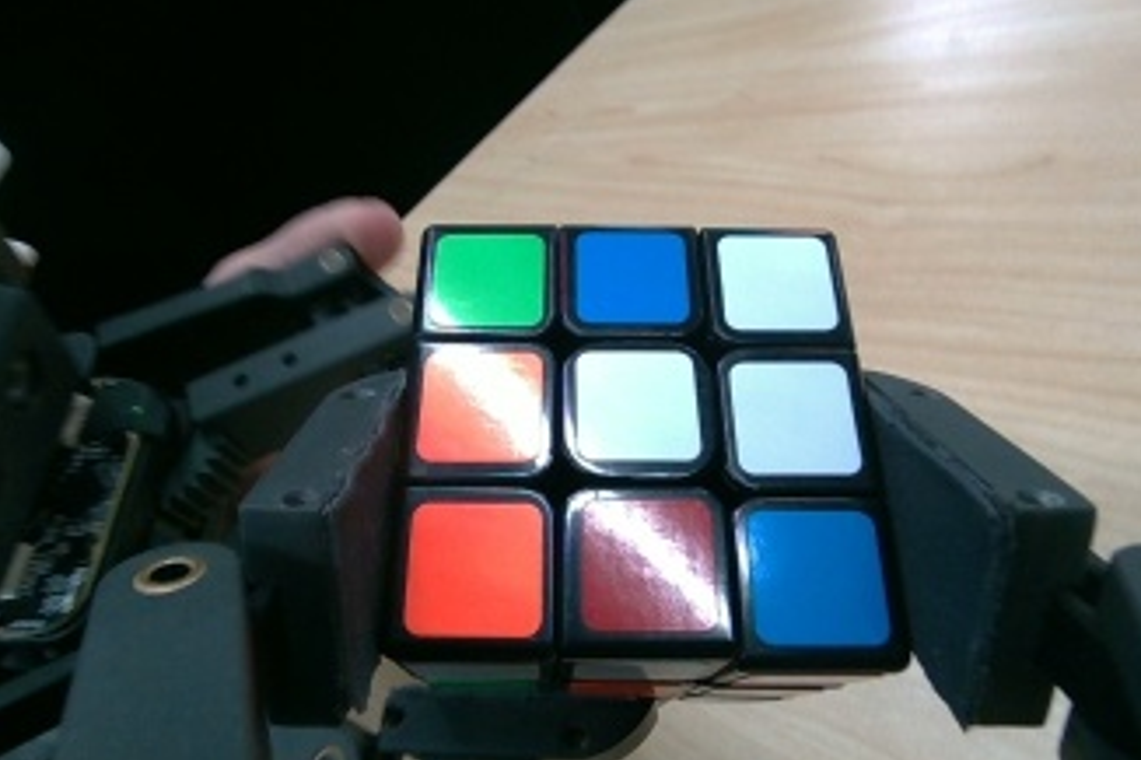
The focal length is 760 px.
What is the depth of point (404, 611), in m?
0.08
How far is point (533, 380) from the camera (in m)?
0.09
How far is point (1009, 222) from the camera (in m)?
0.28
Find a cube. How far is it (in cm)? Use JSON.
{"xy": [638, 432], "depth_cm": 9.0}
